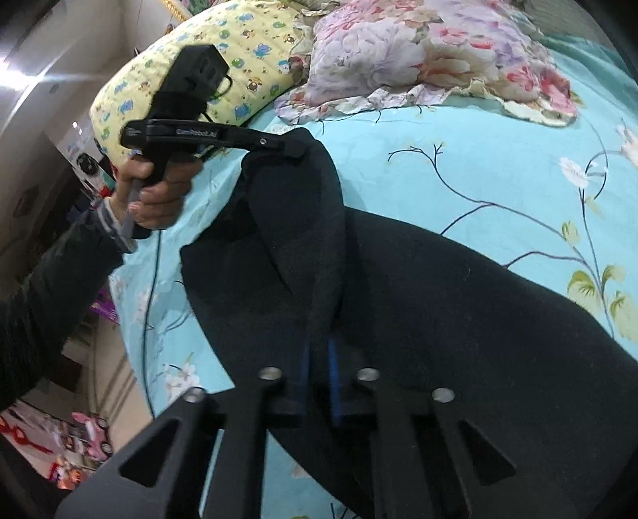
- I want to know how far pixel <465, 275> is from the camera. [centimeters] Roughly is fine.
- It's roughly 11 cm from the lens.
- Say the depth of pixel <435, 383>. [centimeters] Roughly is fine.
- About 10 cm from the camera.
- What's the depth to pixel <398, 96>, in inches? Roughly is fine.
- Somewhere near 10 in.
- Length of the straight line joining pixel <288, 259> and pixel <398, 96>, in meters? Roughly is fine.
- I'd say 0.25 m.
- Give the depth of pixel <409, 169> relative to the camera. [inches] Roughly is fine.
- It's about 8 in away.
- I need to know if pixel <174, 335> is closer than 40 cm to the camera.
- Yes
